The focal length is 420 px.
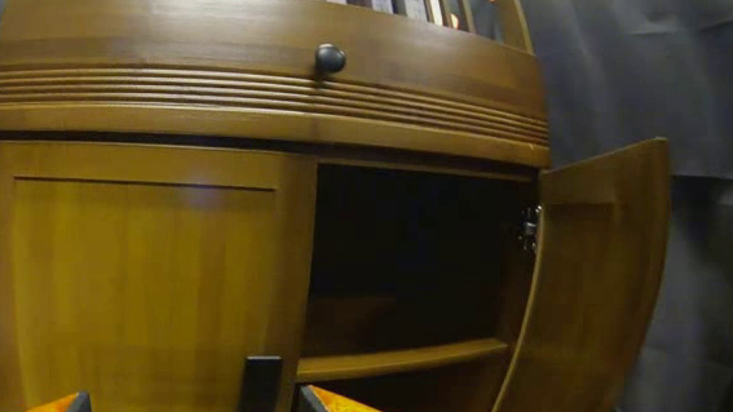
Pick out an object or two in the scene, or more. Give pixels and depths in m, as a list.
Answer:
- wooden shoe cabinet [263,94]: 0.297 m
- round knob [330,58]: 0.311 m
- shelf [392,359]: 0.376 m

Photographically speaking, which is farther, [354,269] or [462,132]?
[354,269]

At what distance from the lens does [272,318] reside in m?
0.326

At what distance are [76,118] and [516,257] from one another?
17.67 inches

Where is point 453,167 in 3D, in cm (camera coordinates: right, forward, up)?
(8.4, 38.8, 4.1)

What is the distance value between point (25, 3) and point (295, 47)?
230mm

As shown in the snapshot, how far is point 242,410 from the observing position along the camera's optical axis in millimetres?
312

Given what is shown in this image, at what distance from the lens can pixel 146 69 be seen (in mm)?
256

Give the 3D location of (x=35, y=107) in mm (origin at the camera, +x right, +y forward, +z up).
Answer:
(-227, 216, 86)

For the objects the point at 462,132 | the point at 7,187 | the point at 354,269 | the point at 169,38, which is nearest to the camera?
the point at 7,187

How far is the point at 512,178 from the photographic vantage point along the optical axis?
42.5 cm

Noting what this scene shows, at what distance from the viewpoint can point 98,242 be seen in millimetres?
252

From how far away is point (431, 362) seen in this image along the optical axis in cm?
38.3

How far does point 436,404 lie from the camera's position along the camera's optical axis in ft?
1.747

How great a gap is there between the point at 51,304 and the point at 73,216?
8.4cm

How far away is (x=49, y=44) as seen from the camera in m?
0.220

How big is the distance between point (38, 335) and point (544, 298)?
472 mm
